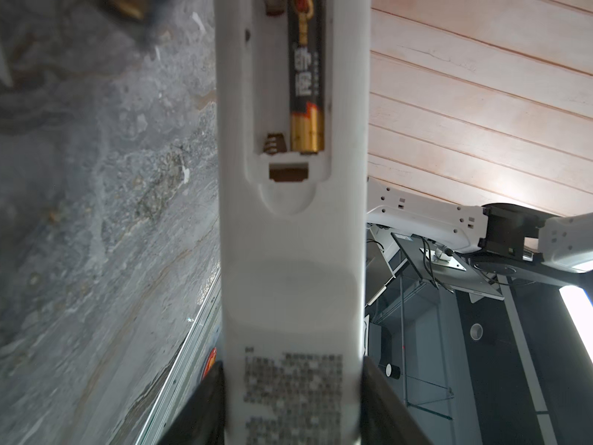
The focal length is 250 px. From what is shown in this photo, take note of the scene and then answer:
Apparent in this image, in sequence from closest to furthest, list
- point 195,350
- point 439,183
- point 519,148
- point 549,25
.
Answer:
point 195,350 → point 549,25 → point 519,148 → point 439,183

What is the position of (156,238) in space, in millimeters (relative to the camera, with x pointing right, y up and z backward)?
(-71, -8, -124)

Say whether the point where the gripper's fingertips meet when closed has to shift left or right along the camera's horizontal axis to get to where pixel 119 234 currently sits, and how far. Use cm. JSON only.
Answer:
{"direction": "left", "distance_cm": 6.7}

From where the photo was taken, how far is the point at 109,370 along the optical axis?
0.114 metres

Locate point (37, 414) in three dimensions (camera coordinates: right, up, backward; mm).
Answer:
(-87, -61, -80)

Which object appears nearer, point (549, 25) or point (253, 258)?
point (253, 258)

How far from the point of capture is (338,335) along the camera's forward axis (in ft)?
0.257

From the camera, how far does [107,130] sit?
0.078 m

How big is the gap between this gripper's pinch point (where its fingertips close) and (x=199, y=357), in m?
0.241

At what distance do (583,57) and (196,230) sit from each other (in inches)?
30.18

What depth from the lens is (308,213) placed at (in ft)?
0.248

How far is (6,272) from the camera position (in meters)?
0.060

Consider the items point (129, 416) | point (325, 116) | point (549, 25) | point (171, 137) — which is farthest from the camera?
point (549, 25)

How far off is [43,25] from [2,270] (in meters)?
0.055

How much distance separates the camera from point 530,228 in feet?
1.239

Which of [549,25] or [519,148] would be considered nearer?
[549,25]

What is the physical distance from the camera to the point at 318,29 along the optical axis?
2.84 inches

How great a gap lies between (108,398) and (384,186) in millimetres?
383

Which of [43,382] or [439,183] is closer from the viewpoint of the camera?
[43,382]

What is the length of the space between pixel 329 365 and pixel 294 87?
0.080 meters

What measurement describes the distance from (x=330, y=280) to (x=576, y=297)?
101.2 centimetres

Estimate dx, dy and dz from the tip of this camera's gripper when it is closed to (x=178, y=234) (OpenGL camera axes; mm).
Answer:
(-67, 47, -54)

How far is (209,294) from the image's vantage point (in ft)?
0.836

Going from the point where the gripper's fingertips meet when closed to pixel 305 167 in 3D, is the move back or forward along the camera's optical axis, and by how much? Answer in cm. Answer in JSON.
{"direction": "back", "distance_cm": 1.7}

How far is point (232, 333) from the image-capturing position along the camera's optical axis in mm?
80

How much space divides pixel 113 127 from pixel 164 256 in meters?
0.075

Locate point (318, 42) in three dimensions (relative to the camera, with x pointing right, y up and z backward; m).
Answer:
(0.006, 0.048, -0.073)
